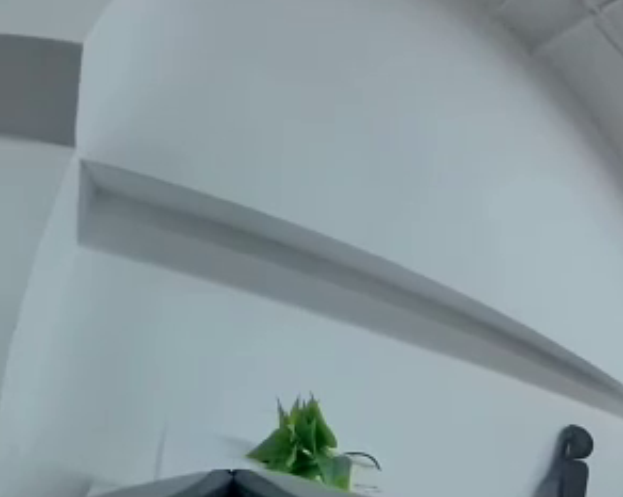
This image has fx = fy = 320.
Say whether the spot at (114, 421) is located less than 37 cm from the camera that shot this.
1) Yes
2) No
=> 2
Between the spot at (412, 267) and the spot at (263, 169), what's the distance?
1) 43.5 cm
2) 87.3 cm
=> 1
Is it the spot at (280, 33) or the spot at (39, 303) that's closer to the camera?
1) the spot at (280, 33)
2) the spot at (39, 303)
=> 2
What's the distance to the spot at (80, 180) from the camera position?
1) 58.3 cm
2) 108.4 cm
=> 1
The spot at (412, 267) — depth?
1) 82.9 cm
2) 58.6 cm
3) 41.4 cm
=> 1
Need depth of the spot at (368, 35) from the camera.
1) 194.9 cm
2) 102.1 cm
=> 2
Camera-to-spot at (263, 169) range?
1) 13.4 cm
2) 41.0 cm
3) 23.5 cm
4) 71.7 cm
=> 4
